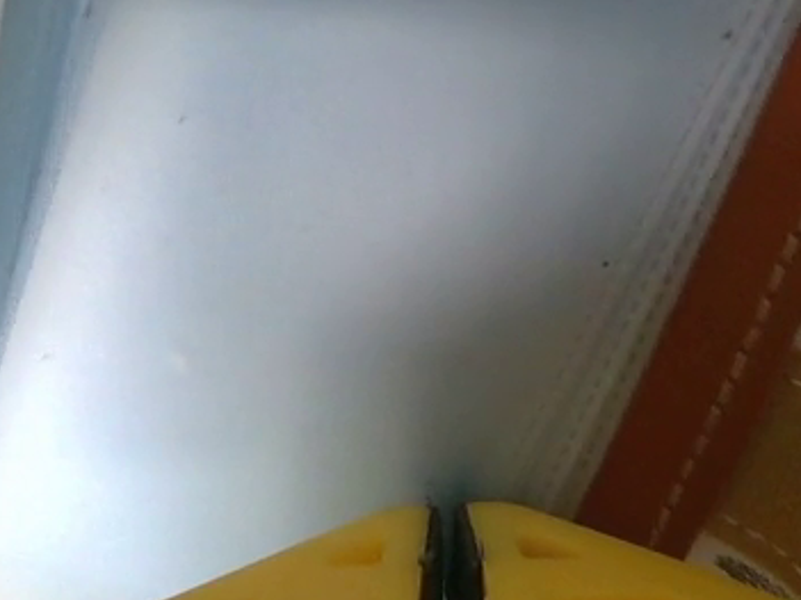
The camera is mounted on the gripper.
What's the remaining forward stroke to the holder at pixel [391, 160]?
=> The along-axis distance from the fingertips to the holder at pixel [391, 160] works out to 0.007 metres.
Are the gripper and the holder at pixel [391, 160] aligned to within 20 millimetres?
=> nope
